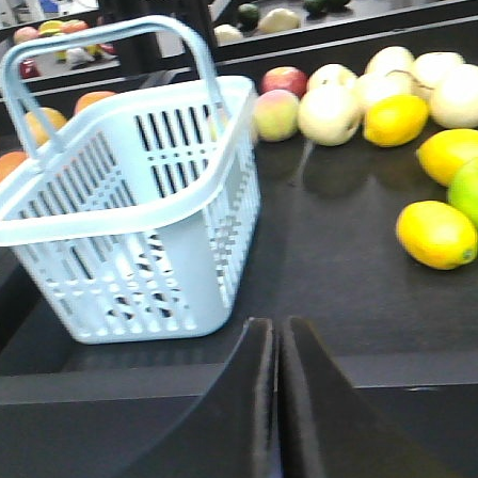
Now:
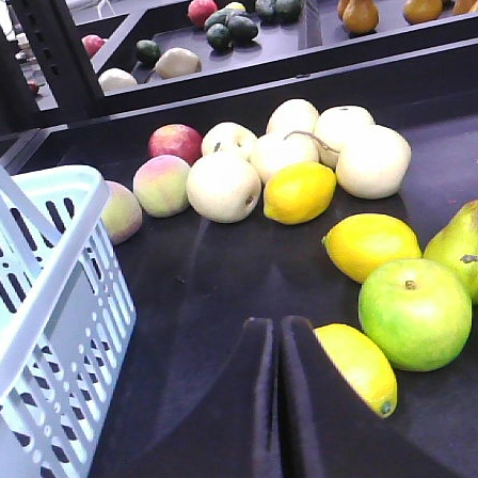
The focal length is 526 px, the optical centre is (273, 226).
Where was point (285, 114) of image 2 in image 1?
[383, 58]
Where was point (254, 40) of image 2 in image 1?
[347, 6]
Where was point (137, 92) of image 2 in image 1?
[247, 43]
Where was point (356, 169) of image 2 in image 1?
[448, 100]
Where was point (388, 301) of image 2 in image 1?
[475, 179]
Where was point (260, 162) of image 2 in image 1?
[362, 95]
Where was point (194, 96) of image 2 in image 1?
[297, 46]
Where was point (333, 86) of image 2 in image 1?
[426, 39]
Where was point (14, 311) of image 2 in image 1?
[163, 196]
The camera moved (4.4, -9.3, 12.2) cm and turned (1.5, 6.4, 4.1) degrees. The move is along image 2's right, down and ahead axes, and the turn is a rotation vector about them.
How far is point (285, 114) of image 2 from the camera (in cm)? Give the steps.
Same point in image 1: (383, 58)
Lens distortion: small
With the camera's turn undone = (383, 58) rotated by (-1.5, -6.4, -4.1) degrees = (311, 70)
Shift in y = 70 - 114 = -44 px
Pixels from centre = 70 - 226 = -156 px
Depth = (focal length * move down - pixels from centre * move ahead) / shift = (526 * (-9.3) - (-156) * 12.2) / (-44) = (-4891.8 - (-1903.2)) / (-44) = -2988.6 / (-44) = 67.9 cm
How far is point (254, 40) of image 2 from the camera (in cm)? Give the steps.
Same point in image 1: (347, 6)
Lens distortion: small
With the camera's turn undone = (347, 6) rotated by (-1.5, -6.4, -4.1) degrees = (272, 21)
Shift in y = 21 - 40 = -19 px
Pixels from centre = 21 - 226 = -205 px
Depth = (focal length * move down - pixels from centre * move ahead) / shift = (526 * (-9.3) - (-205) * 12.2) / (-19) = (-4891.8 - (-2501)) / (-19) = -2390.8 / (-19) = 125.8 cm
